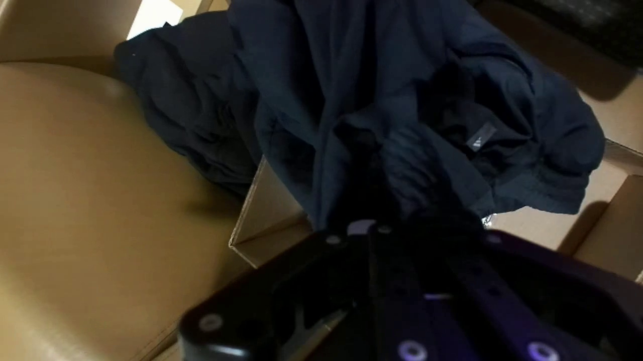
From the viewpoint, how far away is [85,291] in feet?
1.303

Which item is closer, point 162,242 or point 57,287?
point 57,287

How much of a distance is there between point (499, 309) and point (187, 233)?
48.6 cm

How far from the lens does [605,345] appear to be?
0.091 m

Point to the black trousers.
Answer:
(362, 100)

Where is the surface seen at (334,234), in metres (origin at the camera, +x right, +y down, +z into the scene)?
(0.004, 0.018, 0.122)

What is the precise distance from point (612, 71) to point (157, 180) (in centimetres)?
69.7

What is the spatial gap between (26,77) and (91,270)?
419mm

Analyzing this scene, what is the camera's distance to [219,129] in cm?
57.2

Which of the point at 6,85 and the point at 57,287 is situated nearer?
the point at 57,287

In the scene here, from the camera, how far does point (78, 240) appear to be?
0.437 metres

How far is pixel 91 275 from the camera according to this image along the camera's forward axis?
16.25 inches

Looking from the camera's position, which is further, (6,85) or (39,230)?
(6,85)

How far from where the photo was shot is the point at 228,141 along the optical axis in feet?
1.900

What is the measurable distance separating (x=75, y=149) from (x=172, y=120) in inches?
5.85

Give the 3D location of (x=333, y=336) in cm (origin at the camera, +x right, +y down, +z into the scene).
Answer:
(0.2, 3.6, 8.5)

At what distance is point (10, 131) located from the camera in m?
0.522

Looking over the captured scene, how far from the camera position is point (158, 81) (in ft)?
2.084
